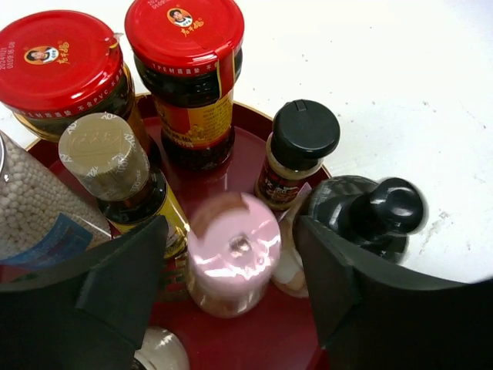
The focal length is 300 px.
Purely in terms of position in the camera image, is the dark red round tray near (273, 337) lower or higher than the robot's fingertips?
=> lower
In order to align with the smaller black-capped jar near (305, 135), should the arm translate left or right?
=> right
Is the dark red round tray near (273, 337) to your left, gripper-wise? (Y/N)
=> N
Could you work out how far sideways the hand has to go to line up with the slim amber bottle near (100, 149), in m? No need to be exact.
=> left 0.05m
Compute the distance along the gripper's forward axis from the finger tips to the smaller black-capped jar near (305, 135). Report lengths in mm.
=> 54mm
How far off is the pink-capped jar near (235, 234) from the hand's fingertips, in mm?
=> 7mm
